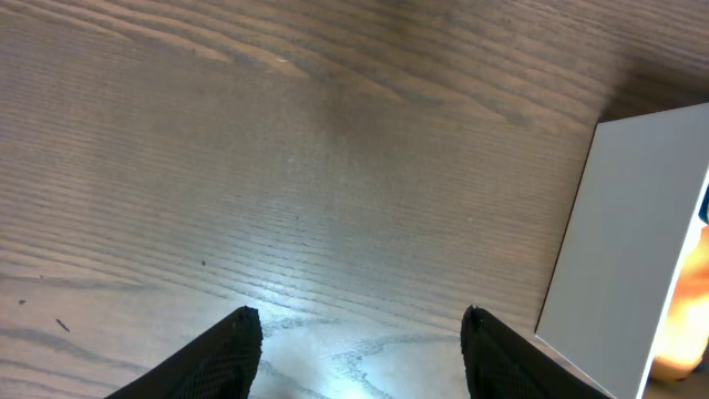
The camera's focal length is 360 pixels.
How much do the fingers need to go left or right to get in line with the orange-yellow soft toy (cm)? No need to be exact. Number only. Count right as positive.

+26

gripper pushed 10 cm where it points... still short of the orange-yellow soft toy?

Yes

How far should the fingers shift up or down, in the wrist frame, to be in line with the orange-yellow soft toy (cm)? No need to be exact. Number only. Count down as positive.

+15

